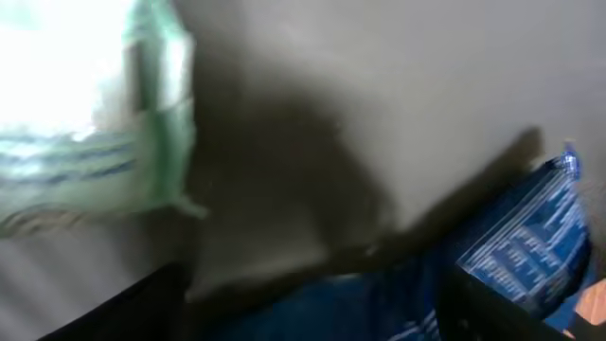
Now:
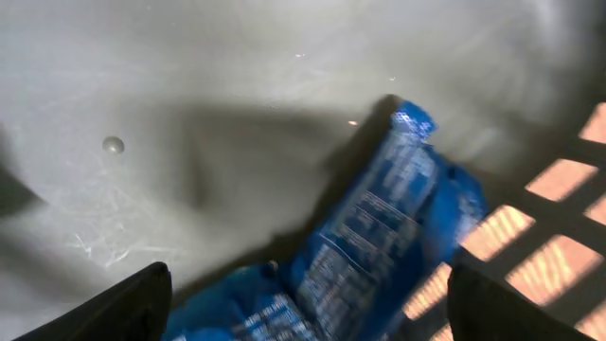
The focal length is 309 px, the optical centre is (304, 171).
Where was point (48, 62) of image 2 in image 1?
[334, 47]
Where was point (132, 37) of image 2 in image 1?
[419, 53]
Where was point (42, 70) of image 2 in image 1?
[323, 52]
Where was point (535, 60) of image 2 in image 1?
out of view
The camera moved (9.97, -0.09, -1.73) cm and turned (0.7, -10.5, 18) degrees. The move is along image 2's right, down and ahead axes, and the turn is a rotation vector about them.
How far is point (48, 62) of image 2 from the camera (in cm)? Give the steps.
Match in image 1: (334, 47)
Lens distortion: small
Without the rotation = (334, 47) rotated by (-0.7, 10.5, -18) degrees = (351, 36)
Disparity in x = 351 - 48 = 303 px
Pixels from centre = 351 - 304 = 47 px
Depth = (focal length * move right - pixels from centre * move ahead) / disparity = (309 * 9.97 - 47 * (-1.73)) / 303 = (3080.73 - (-81.31)) / 303 = 3162.04 / 303 = 10.4 cm
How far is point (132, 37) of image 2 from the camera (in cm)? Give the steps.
Match in image 1: (419, 53)
Lens distortion: small
Without the rotation = (419, 53) rotated by (-0.7, 10.5, -18) degrees = (441, 7)
Disparity in x = 441 - 132 = 309 px
Pixels from centre = 441 - 304 = 137 px
Depth = (focal length * move right - pixels from centre * move ahead) / disparity = (309 * 9.97 - 137 * (-1.73)) / 309 = (3080.73 - (-237.01)) / 309 = 3317.74 / 309 = 10.7 cm
